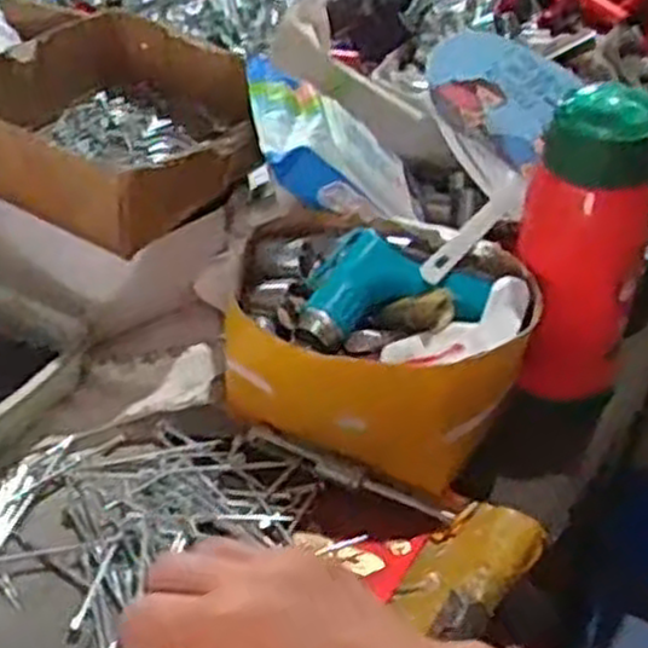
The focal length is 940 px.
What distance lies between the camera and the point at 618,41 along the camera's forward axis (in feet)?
2.99

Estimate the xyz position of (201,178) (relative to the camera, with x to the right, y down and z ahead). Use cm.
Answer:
(-7.6, -9.1, 60.6)

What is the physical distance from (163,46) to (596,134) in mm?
336

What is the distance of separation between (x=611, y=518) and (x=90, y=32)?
0.72m

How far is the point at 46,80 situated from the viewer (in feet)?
2.25

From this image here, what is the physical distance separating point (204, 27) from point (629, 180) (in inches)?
21.64

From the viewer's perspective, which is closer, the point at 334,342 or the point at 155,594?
the point at 155,594

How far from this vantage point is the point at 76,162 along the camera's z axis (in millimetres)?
566

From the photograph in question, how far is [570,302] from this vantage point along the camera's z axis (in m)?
0.60

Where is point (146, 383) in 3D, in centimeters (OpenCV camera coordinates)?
(-11.7, 4.1, 63.3)

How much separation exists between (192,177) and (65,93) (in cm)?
16.6

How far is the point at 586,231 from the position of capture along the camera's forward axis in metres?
0.57

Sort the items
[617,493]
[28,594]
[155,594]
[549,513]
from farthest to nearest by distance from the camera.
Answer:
[617,493]
[549,513]
[28,594]
[155,594]

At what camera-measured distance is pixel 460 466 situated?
0.54 meters

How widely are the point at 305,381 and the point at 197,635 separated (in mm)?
198

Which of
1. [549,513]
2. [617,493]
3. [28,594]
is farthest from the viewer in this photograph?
[617,493]

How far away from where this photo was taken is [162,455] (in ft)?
1.90

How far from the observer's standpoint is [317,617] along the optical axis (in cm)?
35.3

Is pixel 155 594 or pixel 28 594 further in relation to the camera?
pixel 28 594

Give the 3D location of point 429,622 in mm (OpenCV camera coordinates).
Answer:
(56, 159, 486)

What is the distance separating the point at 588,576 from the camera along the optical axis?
3.375 ft

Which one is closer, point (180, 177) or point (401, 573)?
point (401, 573)

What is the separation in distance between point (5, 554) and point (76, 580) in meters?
0.04
